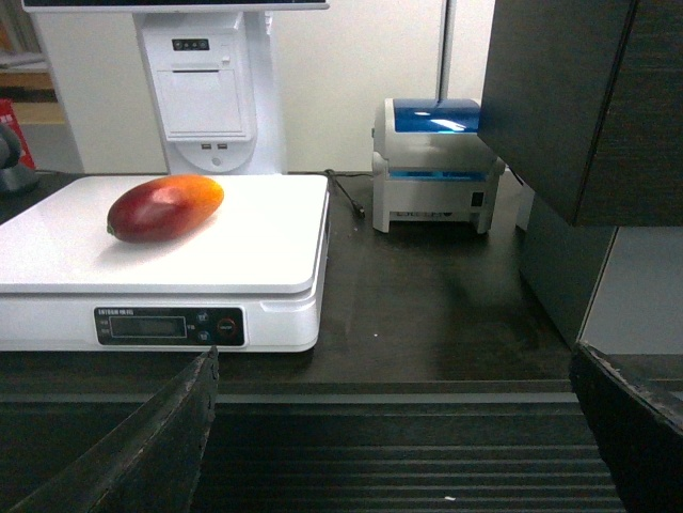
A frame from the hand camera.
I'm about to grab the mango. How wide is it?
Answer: The mango: about 61 mm.
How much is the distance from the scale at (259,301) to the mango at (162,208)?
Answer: It comes to 132 mm.
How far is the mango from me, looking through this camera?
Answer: About 402 mm from the camera.
